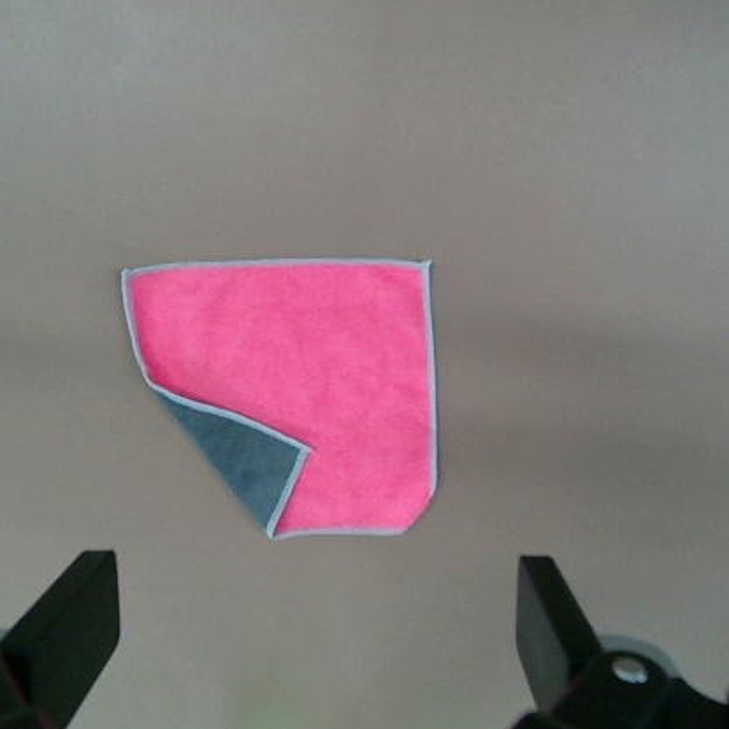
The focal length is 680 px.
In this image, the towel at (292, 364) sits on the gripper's left.
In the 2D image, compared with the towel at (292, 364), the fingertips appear lower.
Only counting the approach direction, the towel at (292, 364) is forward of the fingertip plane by 386mm.
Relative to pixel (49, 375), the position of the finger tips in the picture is lower.
